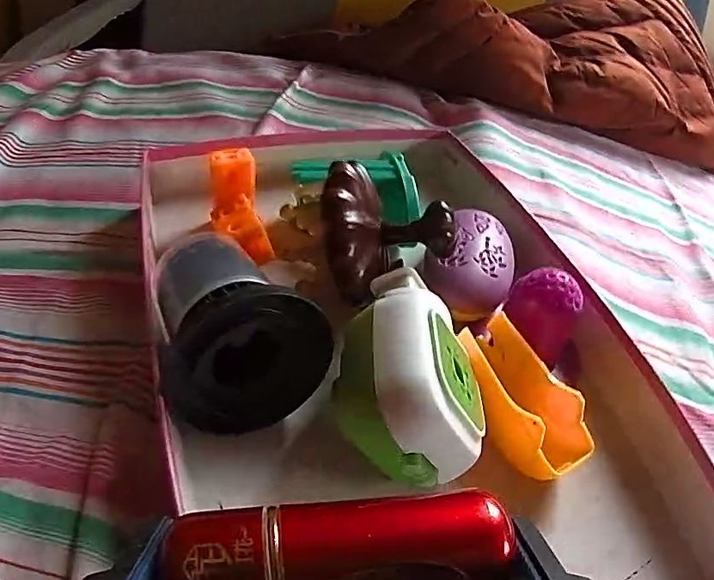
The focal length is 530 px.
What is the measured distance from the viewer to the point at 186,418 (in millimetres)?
163

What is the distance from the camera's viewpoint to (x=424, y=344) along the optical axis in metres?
0.156

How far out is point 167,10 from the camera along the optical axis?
2.899 ft

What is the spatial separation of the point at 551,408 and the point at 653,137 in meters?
0.428

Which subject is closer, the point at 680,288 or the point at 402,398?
the point at 402,398

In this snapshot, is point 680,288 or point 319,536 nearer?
point 319,536

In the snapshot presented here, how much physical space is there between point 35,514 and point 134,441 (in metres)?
0.046

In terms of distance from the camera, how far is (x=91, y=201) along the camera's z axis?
0.285 meters

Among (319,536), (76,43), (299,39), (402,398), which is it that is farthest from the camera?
(76,43)

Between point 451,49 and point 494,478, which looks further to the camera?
point 451,49

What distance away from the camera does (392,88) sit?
452mm

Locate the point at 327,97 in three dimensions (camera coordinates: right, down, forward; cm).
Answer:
(-2.2, -15.9, 41.4)

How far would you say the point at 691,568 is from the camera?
161mm

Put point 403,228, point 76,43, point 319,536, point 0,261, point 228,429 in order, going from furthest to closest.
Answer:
1. point 76,43
2. point 0,261
3. point 403,228
4. point 228,429
5. point 319,536

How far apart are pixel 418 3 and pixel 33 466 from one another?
0.459 m

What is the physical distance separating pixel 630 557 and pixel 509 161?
287mm

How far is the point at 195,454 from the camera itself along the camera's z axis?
17.3 cm

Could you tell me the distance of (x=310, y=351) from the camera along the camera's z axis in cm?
17.7

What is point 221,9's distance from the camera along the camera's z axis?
887 mm

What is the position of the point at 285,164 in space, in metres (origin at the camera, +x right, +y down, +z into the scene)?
(-0.041, -0.074, 0.301)

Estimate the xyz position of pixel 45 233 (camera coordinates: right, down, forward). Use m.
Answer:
(-0.174, -0.039, 0.262)

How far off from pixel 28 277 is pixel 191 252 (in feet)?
0.372

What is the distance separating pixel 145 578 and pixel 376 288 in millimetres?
144
